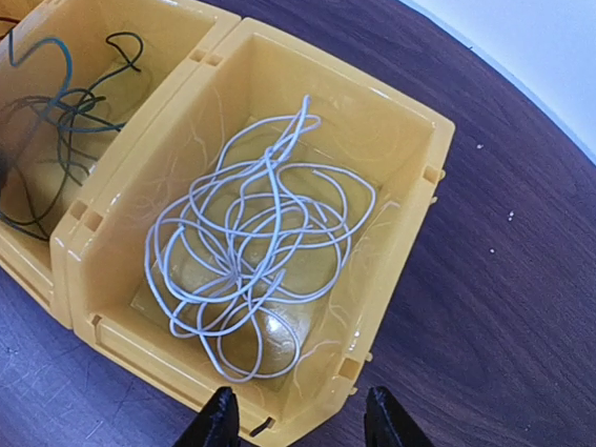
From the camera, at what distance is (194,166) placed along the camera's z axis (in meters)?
0.18

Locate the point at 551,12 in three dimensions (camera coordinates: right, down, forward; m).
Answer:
(0.223, -0.183, 0.218)

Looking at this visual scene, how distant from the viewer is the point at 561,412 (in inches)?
7.91

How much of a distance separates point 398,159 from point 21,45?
0.23 m

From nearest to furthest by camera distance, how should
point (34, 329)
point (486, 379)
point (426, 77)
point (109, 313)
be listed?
point (109, 313), point (34, 329), point (486, 379), point (426, 77)

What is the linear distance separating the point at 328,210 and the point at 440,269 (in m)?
0.08

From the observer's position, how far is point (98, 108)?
0.22 meters

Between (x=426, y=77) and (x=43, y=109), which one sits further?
(x=426, y=77)

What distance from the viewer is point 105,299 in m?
0.15

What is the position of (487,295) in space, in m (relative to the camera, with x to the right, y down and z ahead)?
(0.130, 0.050, 0.219)

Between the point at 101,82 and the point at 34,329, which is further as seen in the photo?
the point at 101,82

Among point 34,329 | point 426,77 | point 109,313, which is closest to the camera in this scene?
point 109,313

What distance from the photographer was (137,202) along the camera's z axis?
0.459 feet

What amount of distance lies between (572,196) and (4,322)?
0.46m

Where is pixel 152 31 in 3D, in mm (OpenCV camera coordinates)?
(-88, -117, 183)

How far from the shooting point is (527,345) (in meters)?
0.21

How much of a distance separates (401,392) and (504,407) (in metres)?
0.09

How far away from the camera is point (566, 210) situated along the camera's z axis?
0.25m

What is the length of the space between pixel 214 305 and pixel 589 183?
34.4 centimetres

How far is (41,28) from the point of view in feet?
0.49

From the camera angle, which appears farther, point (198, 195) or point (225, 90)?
point (198, 195)

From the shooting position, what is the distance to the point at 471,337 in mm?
210

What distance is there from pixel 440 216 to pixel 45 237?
263mm
